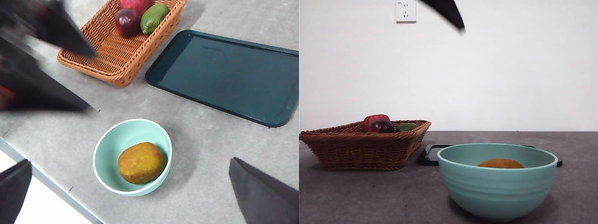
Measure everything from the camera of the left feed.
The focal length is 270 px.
How far do the fingertips need to slide left or right to match up with the orange-yellow fruit at (141, 162), in inches? Reply in plain English.
That's 0.6 inches to the right.

Would moving the gripper 21 inches in its pointing direction leave it still before the plate at (232, 76)?
No.

To get my fingers lined up with the plate at (232, 76), which way and how far do I move sideways, in inches? Reply in plain English.
Looks like 7.2 inches to the right.

In this image, how far are the gripper's fingertips from the mint-green bowl at (105, 165), in inches? Reply in plain English.
I estimate 11.9 inches.

Forward gap along the approach axis between gripper tips and the orange-yellow fruit at (141, 162), in inches? Reply in plain English.
Approximately 8.9 inches.

